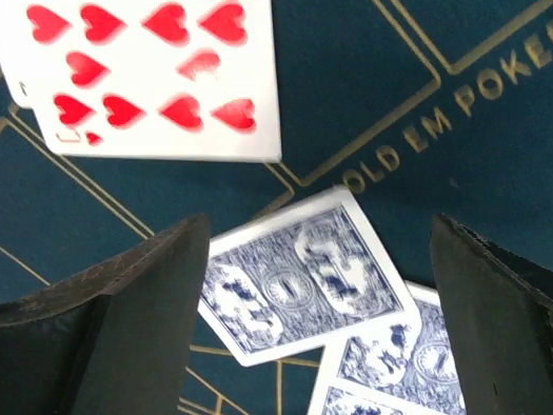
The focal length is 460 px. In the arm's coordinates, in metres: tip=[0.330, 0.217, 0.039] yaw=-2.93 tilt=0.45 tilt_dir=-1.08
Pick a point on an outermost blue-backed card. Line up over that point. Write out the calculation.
Outermost blue-backed card: pixel (302, 283)
Going straight down, the gripper lands at: (324, 218)
Offset right in the image: about -0.009 m
Offset up in the image: about -0.032 m
Image right, in the arm's axes = (cos(yaw), sin(yaw)) = (cos(-2.93), sin(-2.93)) = (-0.978, -0.210)
Image up, in the arm's axes = (-sin(yaw), cos(yaw)) = (0.210, -0.978)
Move = offset right * image right + offset up * image up = -0.009 * (-0.978, -0.210) + (-0.032) * (0.210, -0.978) = (0.002, 0.033) m
Goal = tip + move = (0.330, 0.217) + (0.002, 0.033) = (0.332, 0.250) m
Distance to move = sqrt(0.002^2 + 0.033^2) = 0.033 m
Lined up before moving (within 0.02 m)? 0.033 >= 0.02, so no
